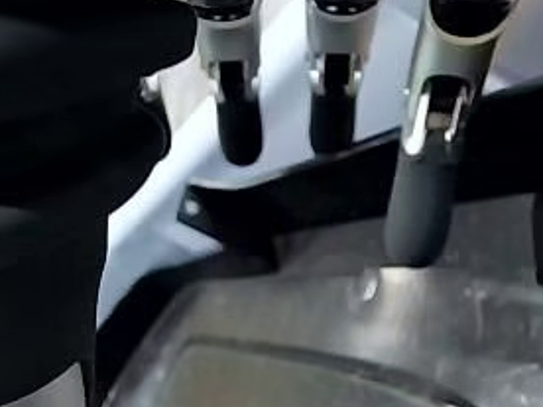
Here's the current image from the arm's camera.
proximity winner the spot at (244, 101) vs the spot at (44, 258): the spot at (44, 258)
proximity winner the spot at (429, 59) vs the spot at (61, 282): the spot at (61, 282)
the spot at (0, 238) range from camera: 5.8 cm
